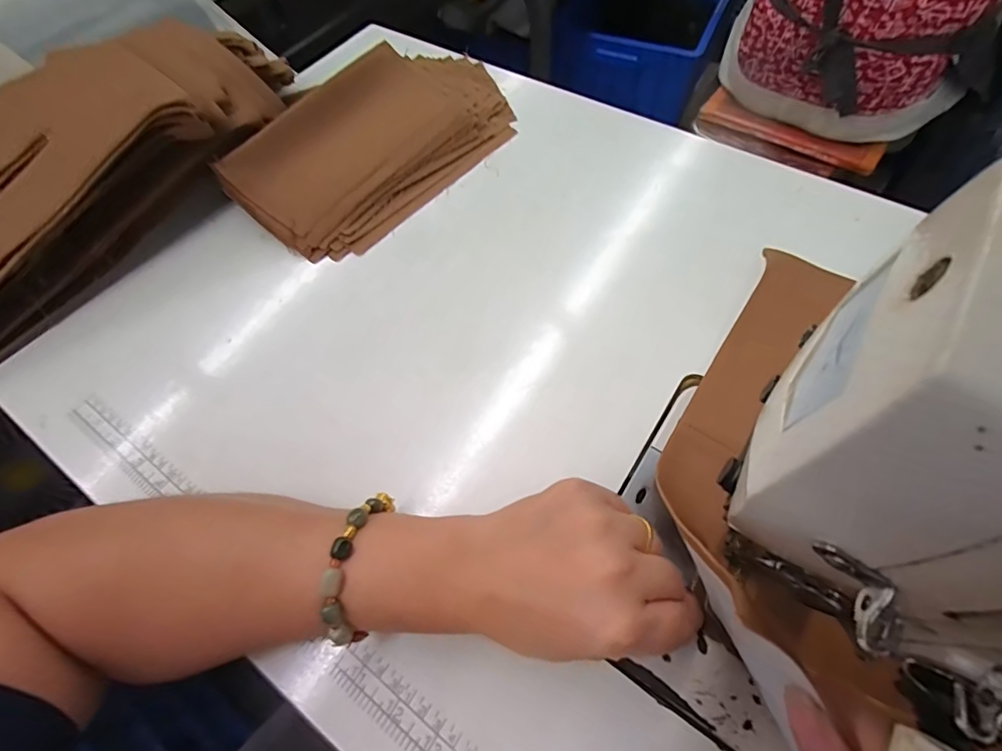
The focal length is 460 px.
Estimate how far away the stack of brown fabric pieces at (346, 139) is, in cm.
42.2
